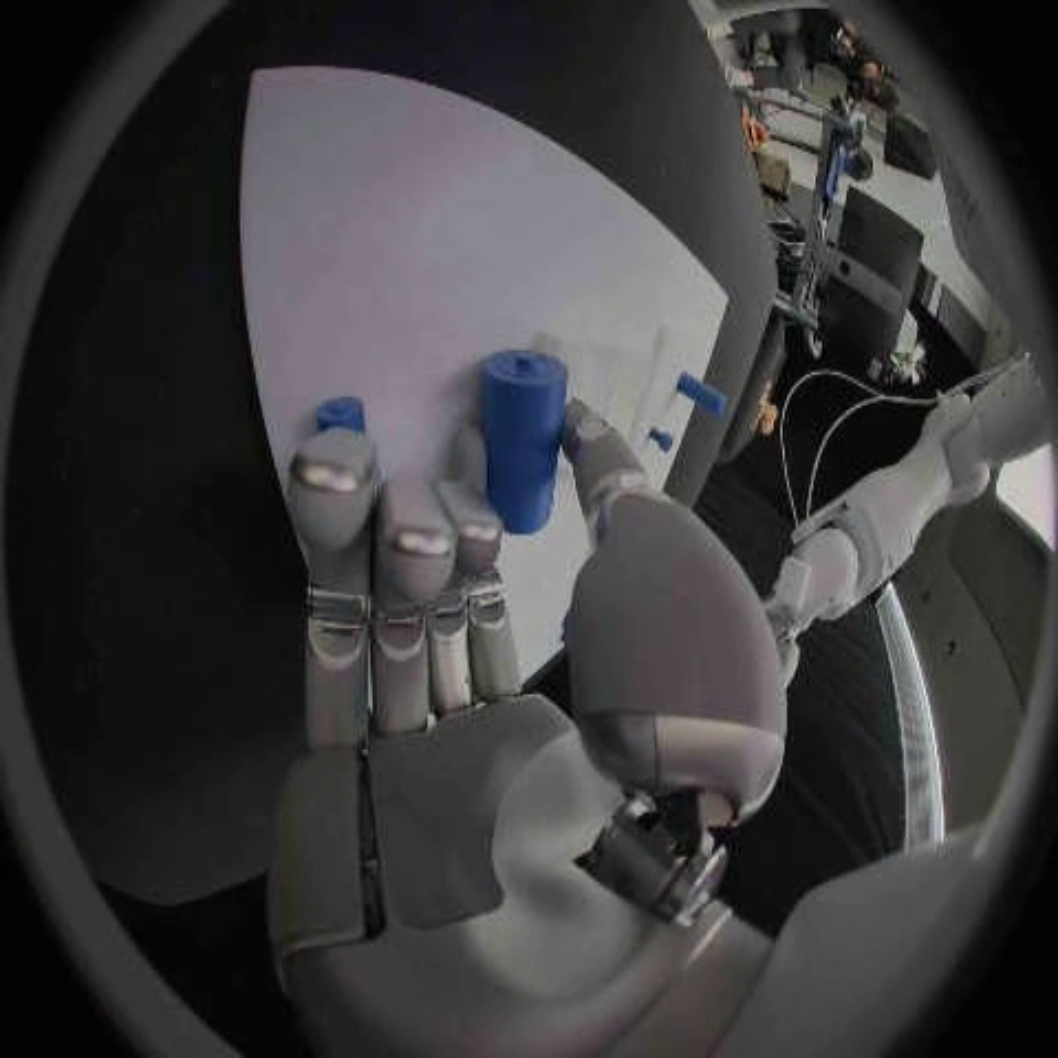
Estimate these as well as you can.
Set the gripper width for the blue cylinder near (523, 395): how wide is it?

2.8 centimetres.

